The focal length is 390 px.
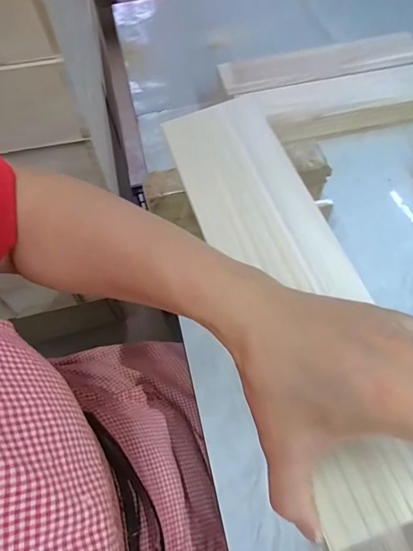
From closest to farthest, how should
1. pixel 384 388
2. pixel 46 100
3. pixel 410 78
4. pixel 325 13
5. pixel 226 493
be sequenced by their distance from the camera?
pixel 384 388 → pixel 226 493 → pixel 46 100 → pixel 410 78 → pixel 325 13

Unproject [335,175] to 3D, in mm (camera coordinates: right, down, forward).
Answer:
(188, -145, 563)

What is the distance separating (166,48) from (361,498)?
2.711 feet

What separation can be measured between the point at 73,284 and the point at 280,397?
0.165 metres

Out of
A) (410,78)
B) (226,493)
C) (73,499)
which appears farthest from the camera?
(410,78)

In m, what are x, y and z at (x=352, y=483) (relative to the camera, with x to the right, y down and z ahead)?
(0.079, 0.112, 0.206)

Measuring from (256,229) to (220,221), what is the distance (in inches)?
1.52

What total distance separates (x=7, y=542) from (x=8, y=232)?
168 millimetres

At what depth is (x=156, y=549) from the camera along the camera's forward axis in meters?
0.338

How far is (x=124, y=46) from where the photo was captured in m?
0.795

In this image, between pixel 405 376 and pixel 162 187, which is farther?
pixel 162 187

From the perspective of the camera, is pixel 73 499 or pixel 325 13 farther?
pixel 325 13

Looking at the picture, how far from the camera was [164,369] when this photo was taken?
0.525 meters

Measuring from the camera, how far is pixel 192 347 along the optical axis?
43.3 centimetres

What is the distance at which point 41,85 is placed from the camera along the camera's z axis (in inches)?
15.92

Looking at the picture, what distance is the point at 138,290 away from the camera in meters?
0.249

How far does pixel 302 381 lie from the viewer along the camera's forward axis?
0.188 meters

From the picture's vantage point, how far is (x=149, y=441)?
40.1 cm

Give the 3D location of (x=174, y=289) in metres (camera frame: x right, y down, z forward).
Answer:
(-0.019, 0.008, 0.232)

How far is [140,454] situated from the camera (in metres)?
0.386

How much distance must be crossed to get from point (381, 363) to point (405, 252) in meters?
0.349

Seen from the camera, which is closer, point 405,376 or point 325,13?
point 405,376

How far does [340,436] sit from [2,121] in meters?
0.439
